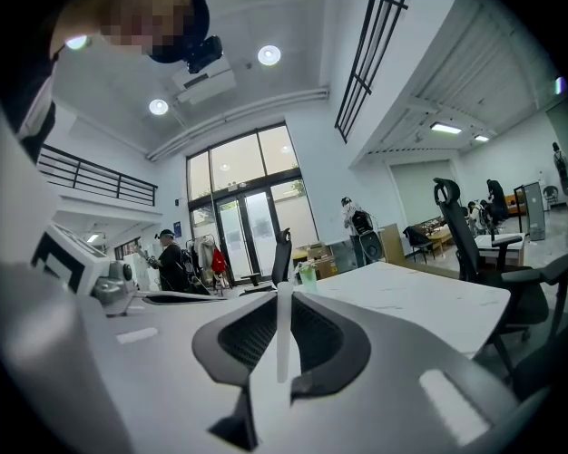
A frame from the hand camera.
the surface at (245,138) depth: 374 cm
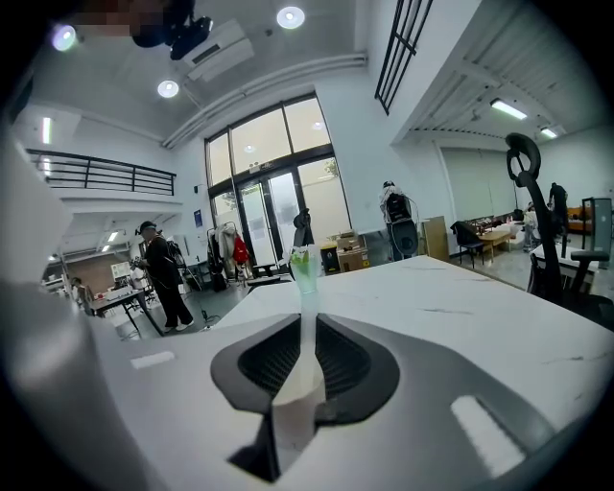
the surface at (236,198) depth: 335 cm
